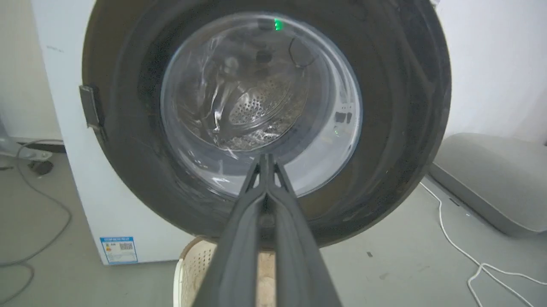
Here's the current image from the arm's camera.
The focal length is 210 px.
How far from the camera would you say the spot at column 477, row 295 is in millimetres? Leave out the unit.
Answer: 686
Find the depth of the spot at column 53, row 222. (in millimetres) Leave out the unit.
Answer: 603
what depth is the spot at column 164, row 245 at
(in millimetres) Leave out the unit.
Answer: 519
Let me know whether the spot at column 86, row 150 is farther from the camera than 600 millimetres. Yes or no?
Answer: No
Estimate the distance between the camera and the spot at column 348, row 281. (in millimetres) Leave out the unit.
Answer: 650
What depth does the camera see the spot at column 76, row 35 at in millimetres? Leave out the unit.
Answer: 266
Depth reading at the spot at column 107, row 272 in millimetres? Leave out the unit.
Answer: 528
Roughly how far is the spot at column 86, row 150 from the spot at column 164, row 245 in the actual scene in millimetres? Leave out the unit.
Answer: 300
